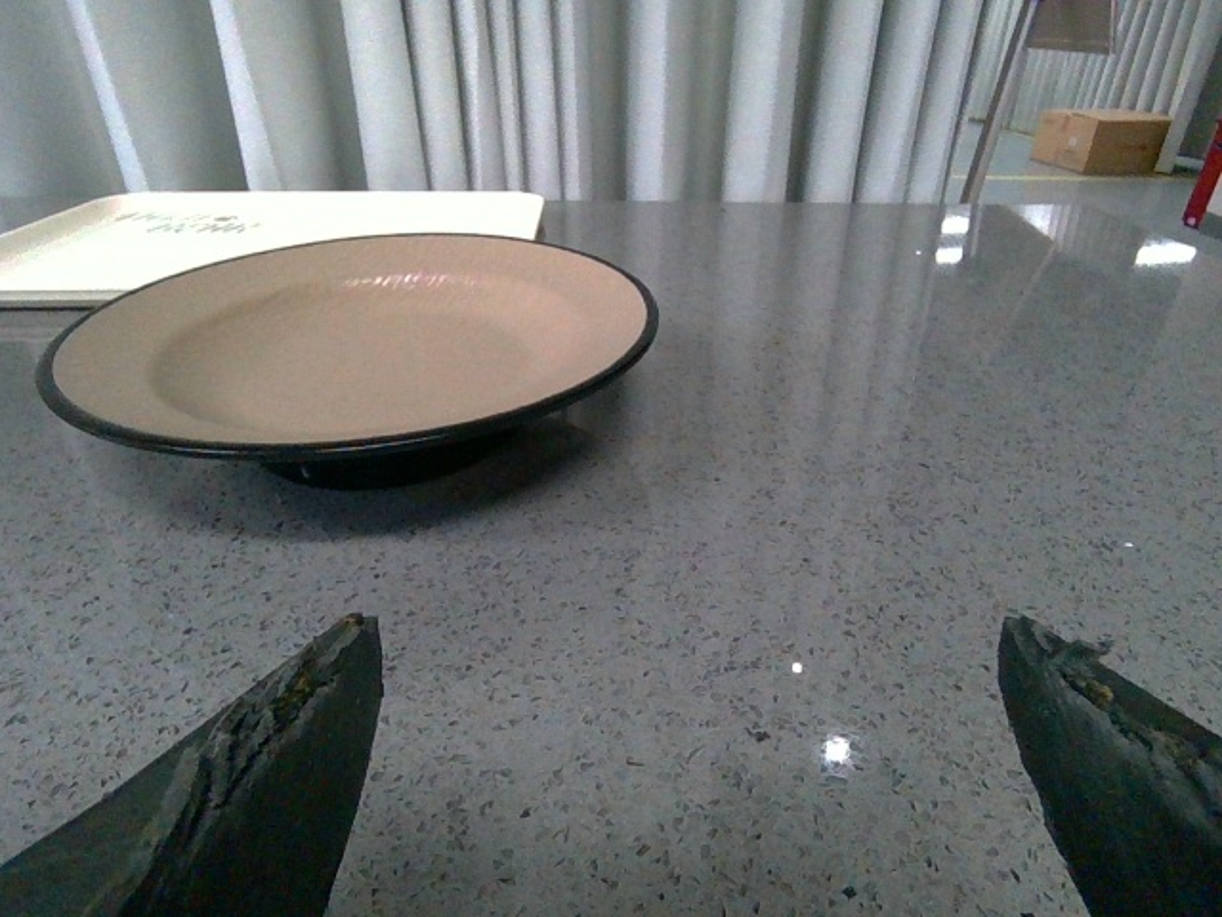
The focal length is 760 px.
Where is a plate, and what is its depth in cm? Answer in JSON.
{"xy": [344, 344], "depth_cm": 34.9}
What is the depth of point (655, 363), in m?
0.382
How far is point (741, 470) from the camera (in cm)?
29.4
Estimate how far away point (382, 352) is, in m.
0.346
